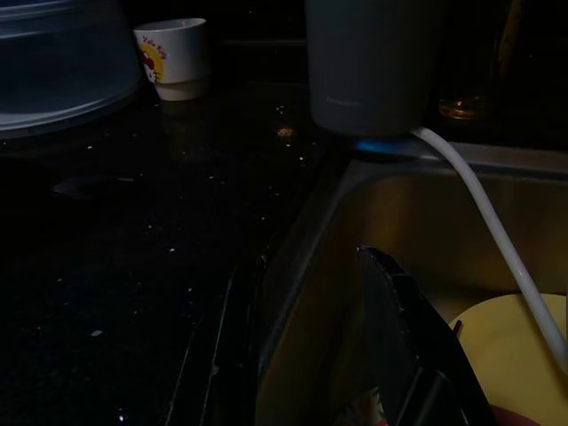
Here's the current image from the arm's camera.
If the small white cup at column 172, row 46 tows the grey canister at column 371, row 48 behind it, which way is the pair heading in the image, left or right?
left
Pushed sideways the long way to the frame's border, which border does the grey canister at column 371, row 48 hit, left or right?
left
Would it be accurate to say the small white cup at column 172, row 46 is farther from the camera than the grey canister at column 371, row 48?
yes
